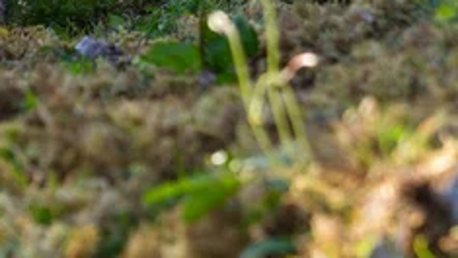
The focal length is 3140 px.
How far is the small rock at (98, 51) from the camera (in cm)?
789.8
